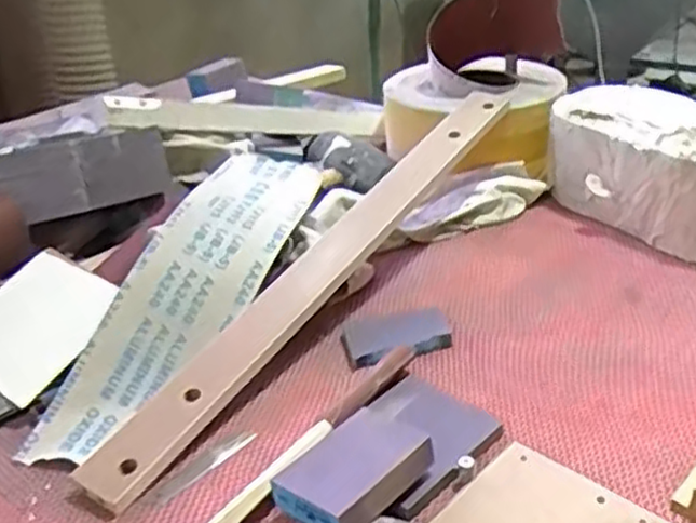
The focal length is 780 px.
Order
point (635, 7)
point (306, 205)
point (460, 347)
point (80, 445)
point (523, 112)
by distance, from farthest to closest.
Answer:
point (635, 7), point (523, 112), point (306, 205), point (460, 347), point (80, 445)

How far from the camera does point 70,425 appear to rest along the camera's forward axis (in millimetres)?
657

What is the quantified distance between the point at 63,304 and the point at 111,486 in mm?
254

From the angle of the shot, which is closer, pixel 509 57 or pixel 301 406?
pixel 301 406

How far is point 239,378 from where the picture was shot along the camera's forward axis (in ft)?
2.15

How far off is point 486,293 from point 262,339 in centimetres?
23.8

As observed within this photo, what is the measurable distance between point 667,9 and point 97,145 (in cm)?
201.0

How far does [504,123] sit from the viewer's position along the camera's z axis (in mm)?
925

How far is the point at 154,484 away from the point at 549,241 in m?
0.49

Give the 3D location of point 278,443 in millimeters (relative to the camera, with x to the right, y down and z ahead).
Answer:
(-57, 150, 643)

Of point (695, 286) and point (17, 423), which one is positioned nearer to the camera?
point (17, 423)

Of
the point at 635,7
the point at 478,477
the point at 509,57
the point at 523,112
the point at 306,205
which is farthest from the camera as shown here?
the point at 635,7

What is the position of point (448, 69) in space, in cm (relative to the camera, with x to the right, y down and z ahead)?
(13.1, -24.9, 100.4)

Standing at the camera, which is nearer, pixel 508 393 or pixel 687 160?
pixel 508 393

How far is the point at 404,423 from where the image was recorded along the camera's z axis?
0.61 meters

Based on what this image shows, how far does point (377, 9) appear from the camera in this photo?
202.5 cm

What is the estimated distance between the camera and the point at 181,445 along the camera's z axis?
616 millimetres

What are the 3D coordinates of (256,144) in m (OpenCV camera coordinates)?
(-0.121, -0.155, 1.031)

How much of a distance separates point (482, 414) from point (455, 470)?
3.13 inches

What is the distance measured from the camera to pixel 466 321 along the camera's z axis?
2.421 ft

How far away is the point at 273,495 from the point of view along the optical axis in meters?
0.54

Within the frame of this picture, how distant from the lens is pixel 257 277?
0.73 m

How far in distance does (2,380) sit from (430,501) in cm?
47.0
